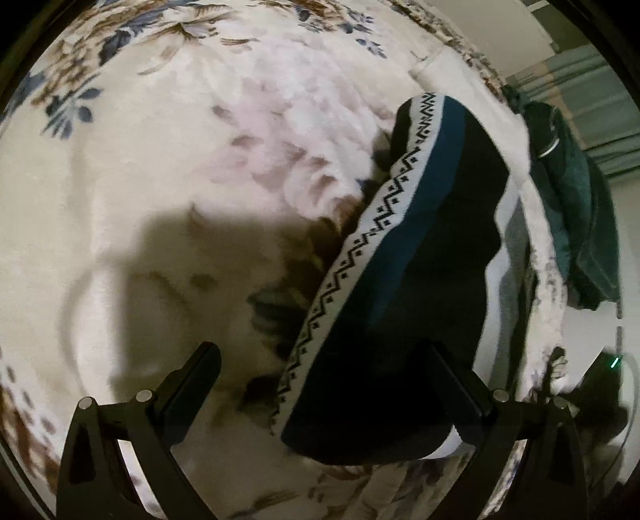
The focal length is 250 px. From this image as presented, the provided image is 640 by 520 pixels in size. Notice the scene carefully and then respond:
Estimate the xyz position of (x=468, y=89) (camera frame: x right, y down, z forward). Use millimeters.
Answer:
(204, -250, 229)

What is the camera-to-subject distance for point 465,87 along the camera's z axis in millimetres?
226

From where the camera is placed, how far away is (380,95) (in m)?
0.17

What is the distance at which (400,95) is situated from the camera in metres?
0.19

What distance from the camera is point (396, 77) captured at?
190 millimetres

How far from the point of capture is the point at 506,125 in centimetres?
25.9

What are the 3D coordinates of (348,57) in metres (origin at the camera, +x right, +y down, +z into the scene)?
(0.023, -0.191, 0.161)

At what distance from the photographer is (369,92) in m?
0.17

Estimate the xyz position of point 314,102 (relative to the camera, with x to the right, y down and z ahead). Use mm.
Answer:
(-6, -112, 139)

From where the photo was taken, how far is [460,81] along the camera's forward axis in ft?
0.73

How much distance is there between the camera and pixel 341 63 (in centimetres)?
15.6

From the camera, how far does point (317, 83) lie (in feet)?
0.47
